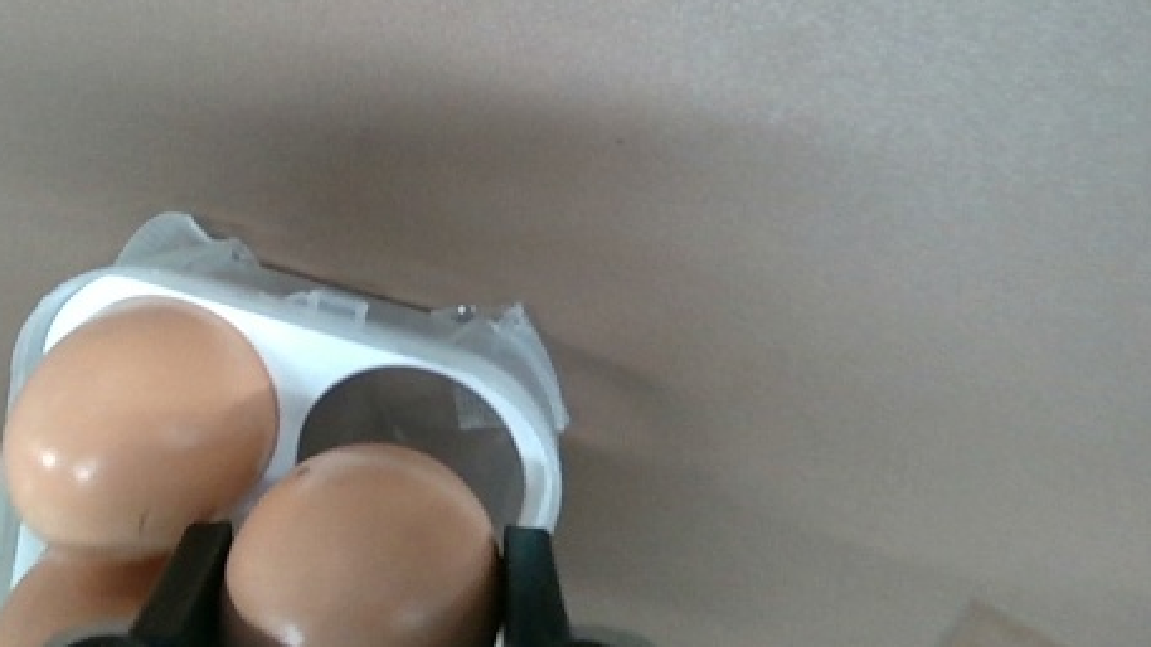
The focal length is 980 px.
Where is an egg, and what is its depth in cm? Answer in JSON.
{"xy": [142, 426], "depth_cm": 14.7}
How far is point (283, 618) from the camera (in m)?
0.125
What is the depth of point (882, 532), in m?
0.194
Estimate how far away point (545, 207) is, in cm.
19.4
